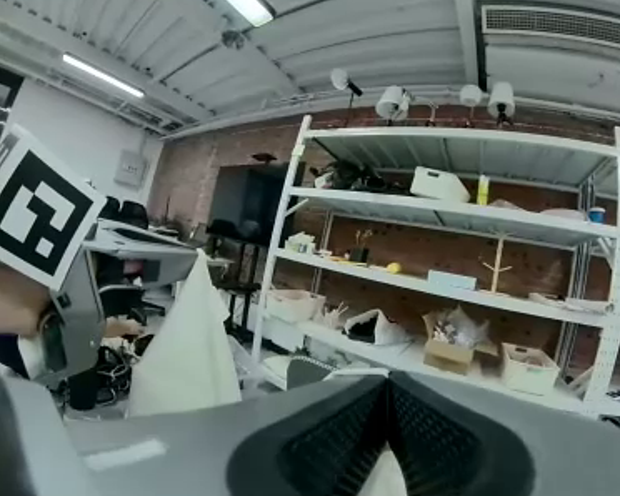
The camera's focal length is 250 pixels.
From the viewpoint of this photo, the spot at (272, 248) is 1.73 metres away.
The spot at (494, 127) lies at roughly 1.49 metres from the camera.
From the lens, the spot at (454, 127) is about 1.68 metres away.
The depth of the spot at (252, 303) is 2.70 metres.
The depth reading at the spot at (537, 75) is 1.01 metres.
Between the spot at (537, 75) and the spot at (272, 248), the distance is 2.16 metres.
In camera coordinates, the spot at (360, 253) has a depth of 1.54 metres.
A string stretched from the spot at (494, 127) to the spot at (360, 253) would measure 1.47 metres.
